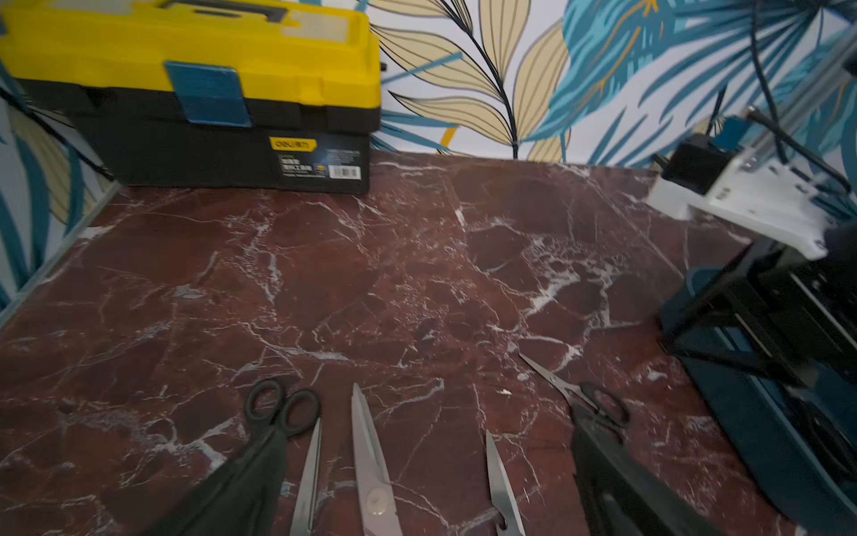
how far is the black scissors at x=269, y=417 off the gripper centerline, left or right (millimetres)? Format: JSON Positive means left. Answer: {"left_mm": 133}
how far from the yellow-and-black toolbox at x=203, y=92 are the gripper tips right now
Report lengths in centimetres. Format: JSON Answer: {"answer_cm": 39.0}
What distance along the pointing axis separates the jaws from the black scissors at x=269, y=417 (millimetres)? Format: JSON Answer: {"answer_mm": 109}
